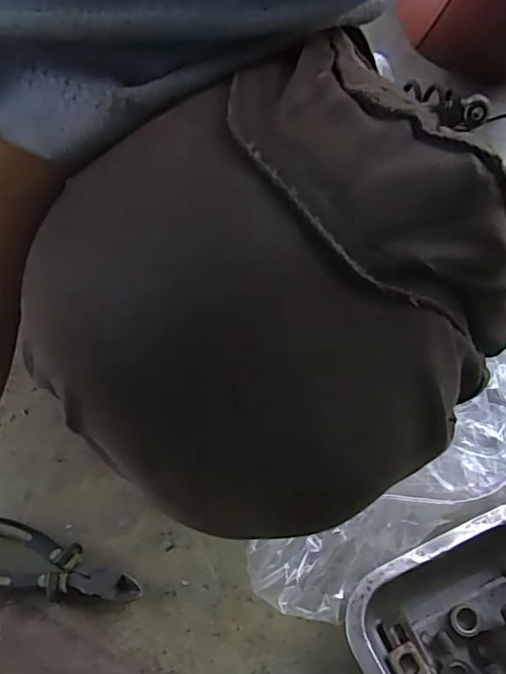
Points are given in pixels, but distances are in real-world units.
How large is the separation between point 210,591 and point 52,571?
0.385 ft

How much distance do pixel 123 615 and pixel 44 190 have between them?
1.118 ft

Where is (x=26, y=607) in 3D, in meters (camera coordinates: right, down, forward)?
(-0.167, 0.200, 0.399)

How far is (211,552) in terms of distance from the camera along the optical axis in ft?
1.368

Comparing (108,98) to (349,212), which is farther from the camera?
(108,98)

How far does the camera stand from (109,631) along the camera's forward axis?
383 millimetres

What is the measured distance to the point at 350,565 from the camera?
1.220 feet

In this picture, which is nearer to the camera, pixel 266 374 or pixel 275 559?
pixel 266 374

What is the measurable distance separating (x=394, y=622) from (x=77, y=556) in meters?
0.243

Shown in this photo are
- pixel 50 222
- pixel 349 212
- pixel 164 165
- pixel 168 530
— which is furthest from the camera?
pixel 168 530

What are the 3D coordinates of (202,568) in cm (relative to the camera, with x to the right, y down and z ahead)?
(-3.9, 17.9, 41.0)

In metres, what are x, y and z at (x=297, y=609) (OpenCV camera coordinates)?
(0.033, 0.205, 0.387)

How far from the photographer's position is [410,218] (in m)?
0.108

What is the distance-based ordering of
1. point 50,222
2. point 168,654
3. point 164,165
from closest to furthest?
point 164,165, point 50,222, point 168,654

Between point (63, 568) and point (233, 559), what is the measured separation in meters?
0.126

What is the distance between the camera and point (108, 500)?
44.1 cm

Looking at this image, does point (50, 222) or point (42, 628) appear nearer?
point (50, 222)

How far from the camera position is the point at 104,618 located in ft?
1.270

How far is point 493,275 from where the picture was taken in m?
0.116

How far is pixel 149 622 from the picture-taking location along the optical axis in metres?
0.389

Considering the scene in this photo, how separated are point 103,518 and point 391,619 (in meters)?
0.236

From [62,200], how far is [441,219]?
95 mm

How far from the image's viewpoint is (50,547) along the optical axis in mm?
413
